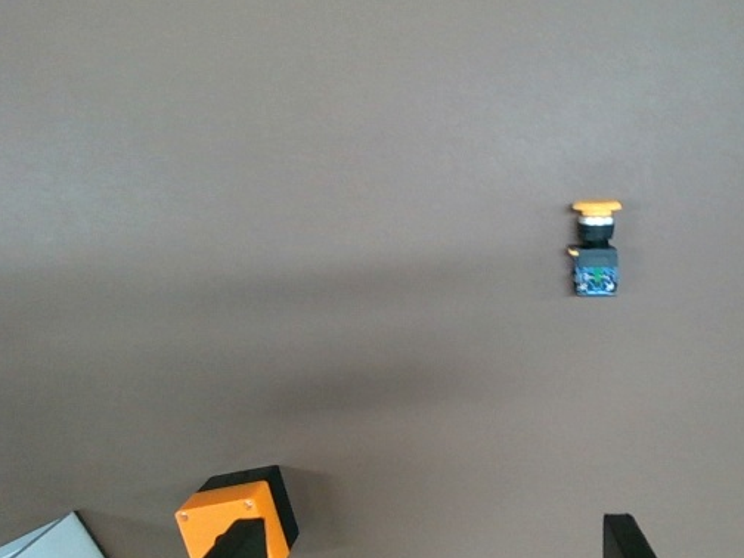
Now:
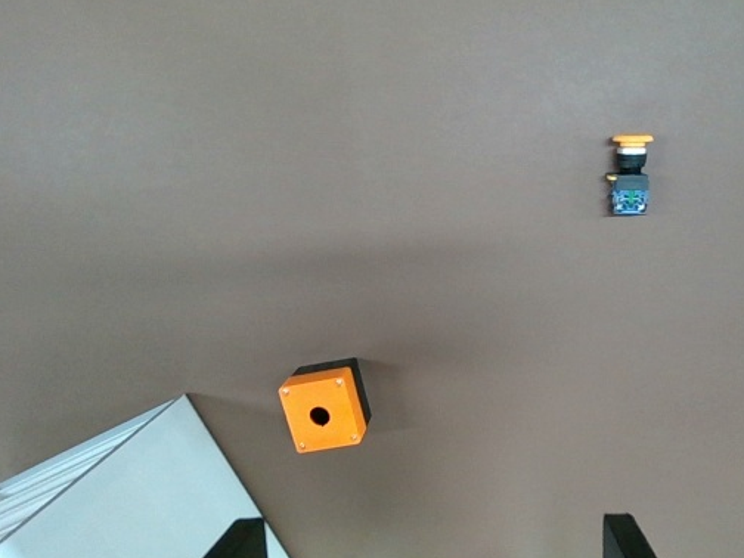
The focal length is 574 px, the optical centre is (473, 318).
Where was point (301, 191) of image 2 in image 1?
[206, 271]
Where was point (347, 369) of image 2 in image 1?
[263, 484]
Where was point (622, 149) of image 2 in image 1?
[584, 219]
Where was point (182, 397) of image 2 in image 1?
[70, 515]
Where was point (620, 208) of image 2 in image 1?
[585, 288]
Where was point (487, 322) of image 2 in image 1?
[433, 421]
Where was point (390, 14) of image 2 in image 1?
[304, 64]
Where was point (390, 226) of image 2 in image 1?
[313, 311]
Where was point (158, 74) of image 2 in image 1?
[30, 137]
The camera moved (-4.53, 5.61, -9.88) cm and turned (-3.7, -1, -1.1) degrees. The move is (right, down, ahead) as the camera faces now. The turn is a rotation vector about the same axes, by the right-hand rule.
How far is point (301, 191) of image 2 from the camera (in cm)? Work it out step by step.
In image 1: (206, 271)
Lens distortion: small
Without the rotation = (206, 271) rotated by (3.7, 1, 1.1) degrees = (217, 229)
Parallax in x = 217 - 301 = -84 px
Pixels from centre = 217 - 473 = -256 px
Depth = (focal length * move right - pixels from centre * move ahead) / parallax = (574 * (-4.53) - (-256) * (-9.88)) / (-84) = (-2600.22 - 2529.28) / (-84) = -5129.5 / (-84) = 61.1 cm
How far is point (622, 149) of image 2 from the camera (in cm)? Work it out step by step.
In image 1: (584, 219)
Lens distortion: small
Without the rotation = (584, 219) rotated by (3.7, 1, 1.1) degrees = (598, 182)
Parallax in y = 182 - 149 = 33 px
Pixels from centre = 182 - 318 = -136 px
Depth = (focal length * move down - pixels from centre * move ahead) / parallax = (574 * 5.61 - (-136) * (-9.88)) / 33 = (3220.14 - 1343.68) / 33 = 1876.46 / 33 = 56.9 cm
